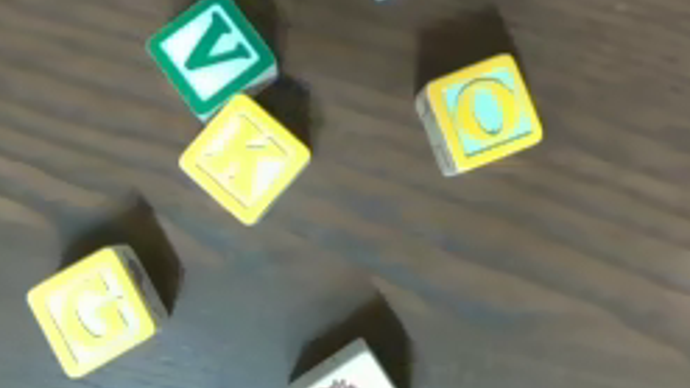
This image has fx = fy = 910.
Question: Teleop here, how wide is the yellow cube near (x=247, y=157) so I can set the jaws (millimetres)? A rough figure will do.
Answer: Roughly 31 mm.

Question: camera to the yellow cube near (x=247, y=157) distance pls
(Unit: millimetres) A rough figure will do.
Answer: Roughly 280 mm.

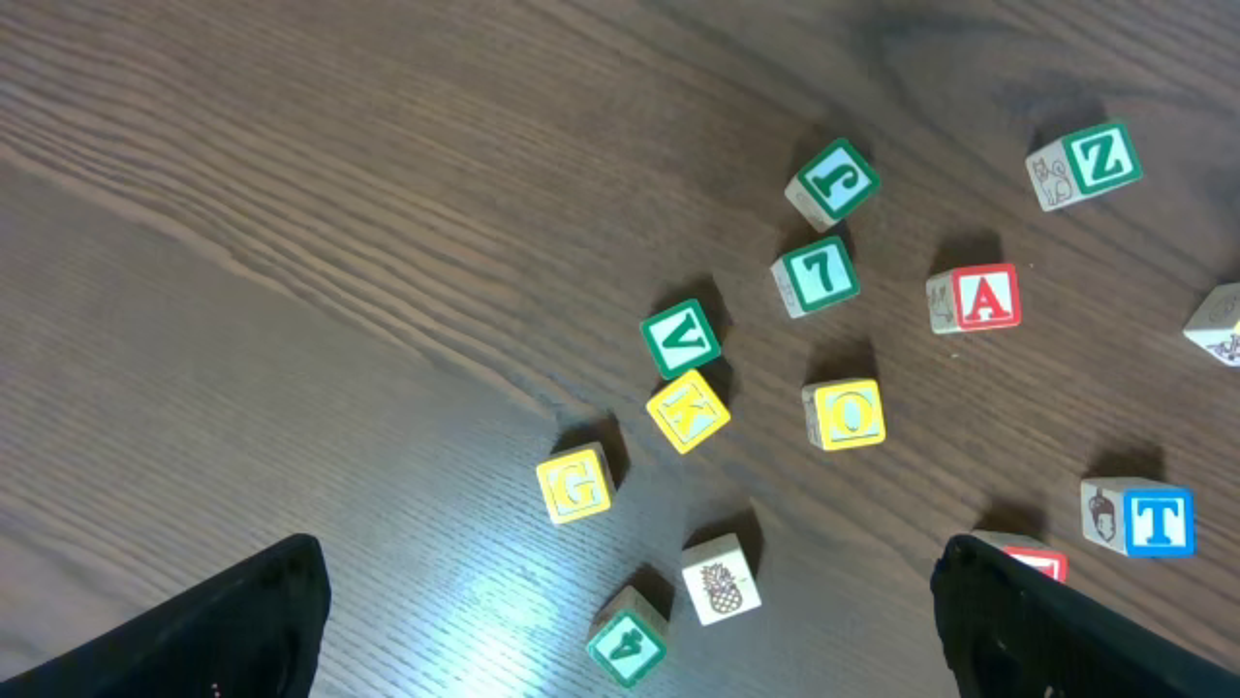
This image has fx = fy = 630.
Question: camera to the pineapple block near (x=717, y=572) distance pls
(Unit: millimetres) A rough figure will do.
Answer: Roughly 297 mm.

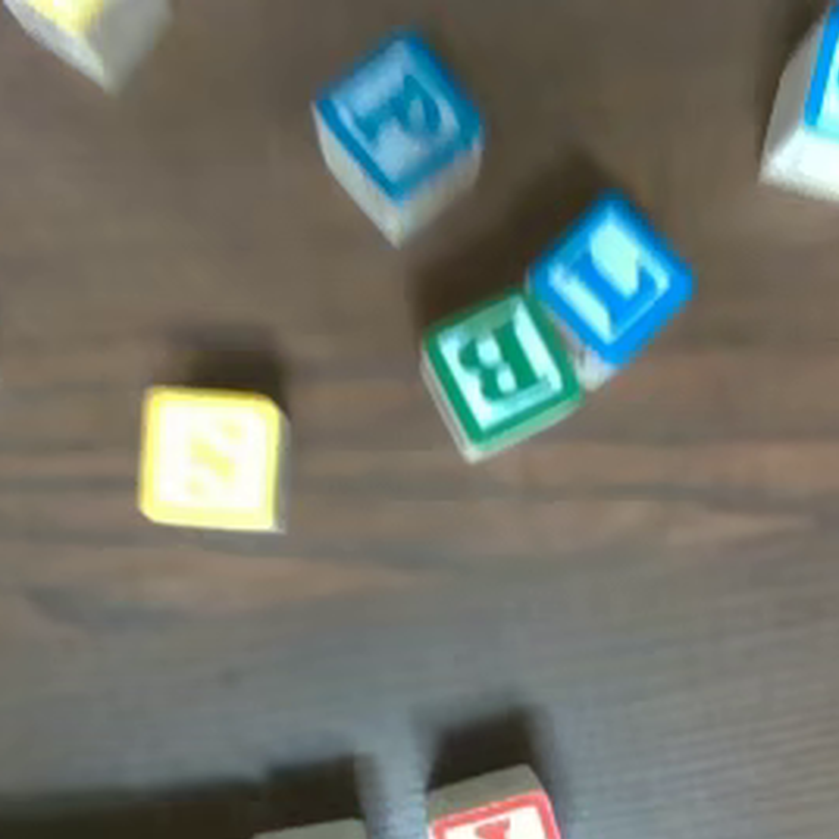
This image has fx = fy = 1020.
Question: camera to the red-framed cube near (x=493, y=824) distance pls
(Unit: millimetres) A rough figure will do.
Answer: Roughly 243 mm.

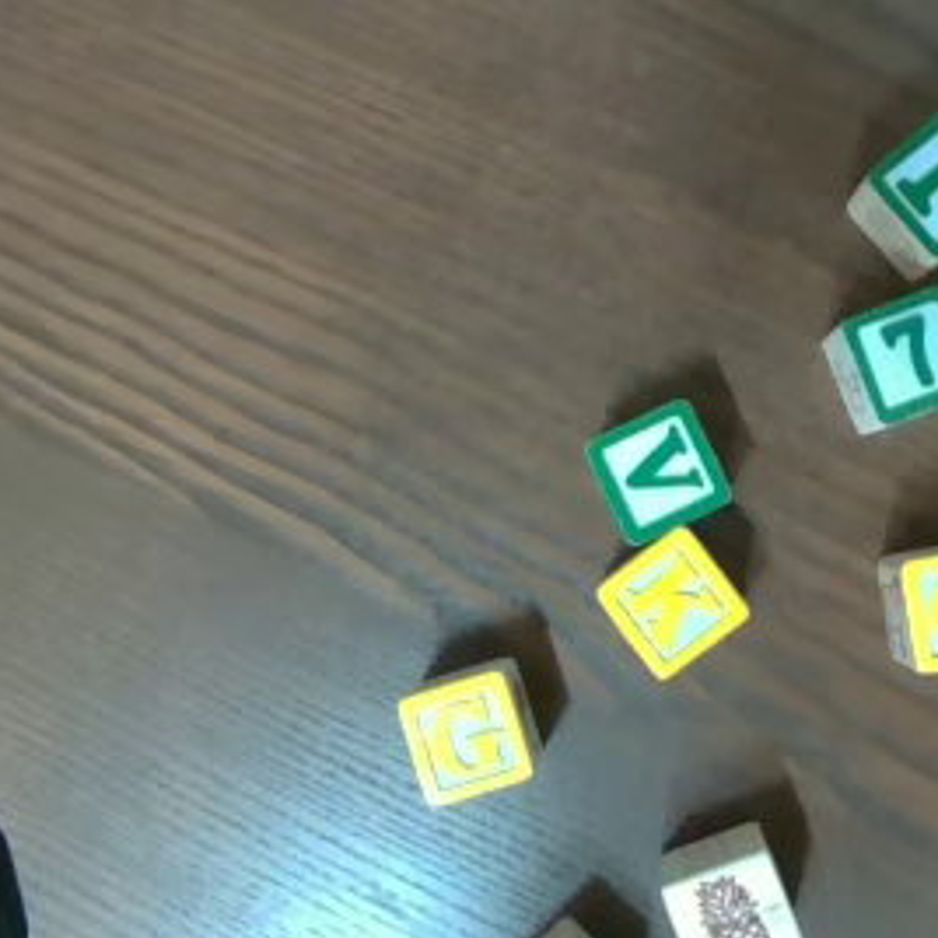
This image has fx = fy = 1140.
Question: camera to the yellow cube near (x=677, y=610) distance pls
(Unit: millimetres) A rough figure will do.
Answer: Roughly 299 mm.

